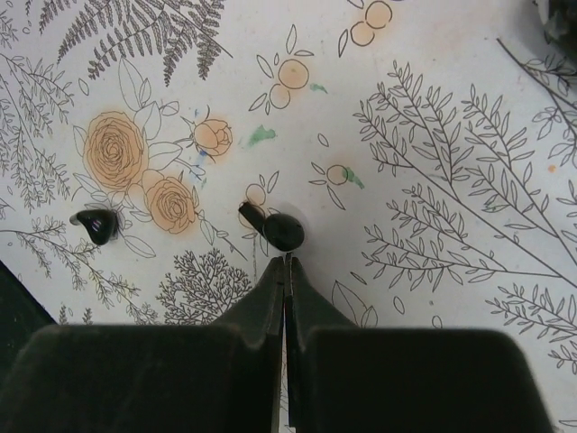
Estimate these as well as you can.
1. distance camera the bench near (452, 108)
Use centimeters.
12.3 cm.
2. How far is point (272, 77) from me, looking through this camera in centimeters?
14.2 cm.
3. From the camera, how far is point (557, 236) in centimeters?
11.9 cm.
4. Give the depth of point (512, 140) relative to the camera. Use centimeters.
11.8 cm.
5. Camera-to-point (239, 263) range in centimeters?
16.2 cm.
